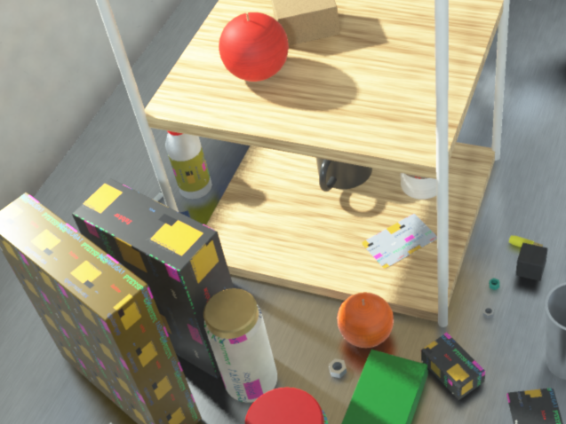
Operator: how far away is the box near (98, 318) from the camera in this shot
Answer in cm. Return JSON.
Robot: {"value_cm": 87.1}
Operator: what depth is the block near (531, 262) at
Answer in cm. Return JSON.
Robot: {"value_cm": 112.3}
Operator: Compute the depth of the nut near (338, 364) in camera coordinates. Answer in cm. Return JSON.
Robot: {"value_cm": 109.5}
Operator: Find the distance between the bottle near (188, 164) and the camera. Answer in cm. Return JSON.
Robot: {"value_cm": 126.4}
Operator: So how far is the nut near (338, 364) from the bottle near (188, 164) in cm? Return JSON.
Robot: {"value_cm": 36.0}
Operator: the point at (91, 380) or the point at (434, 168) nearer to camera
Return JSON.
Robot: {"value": "point at (434, 168)"}
